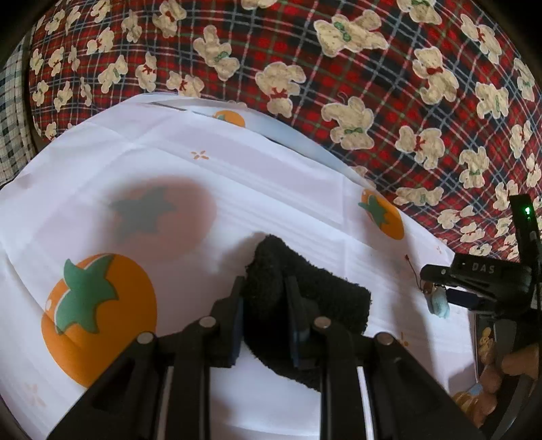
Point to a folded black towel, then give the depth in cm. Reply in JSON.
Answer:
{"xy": [325, 301], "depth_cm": 12.8}

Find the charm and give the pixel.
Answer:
(439,306)

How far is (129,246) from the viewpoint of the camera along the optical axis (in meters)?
0.117

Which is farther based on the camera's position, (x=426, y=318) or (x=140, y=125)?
(x=140, y=125)

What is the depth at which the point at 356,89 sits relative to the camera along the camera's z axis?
17.3cm

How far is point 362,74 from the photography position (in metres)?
0.155

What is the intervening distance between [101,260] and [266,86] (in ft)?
0.806

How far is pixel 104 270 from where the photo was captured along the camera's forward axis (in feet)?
0.328

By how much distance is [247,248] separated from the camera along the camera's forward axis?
150 mm

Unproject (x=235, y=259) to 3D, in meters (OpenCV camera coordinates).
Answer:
(-0.021, 0.019, 0.141)

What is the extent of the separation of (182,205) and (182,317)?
8.6 cm

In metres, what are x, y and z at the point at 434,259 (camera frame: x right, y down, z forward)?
(0.273, 0.045, 0.250)

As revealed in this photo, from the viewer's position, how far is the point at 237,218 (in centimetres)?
16.5

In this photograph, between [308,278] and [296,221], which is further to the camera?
[296,221]

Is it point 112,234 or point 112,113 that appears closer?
point 112,234

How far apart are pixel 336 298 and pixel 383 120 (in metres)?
0.207

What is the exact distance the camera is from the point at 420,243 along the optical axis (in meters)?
0.259

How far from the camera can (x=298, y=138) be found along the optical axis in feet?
0.827

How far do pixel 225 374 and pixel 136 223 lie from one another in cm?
11.6
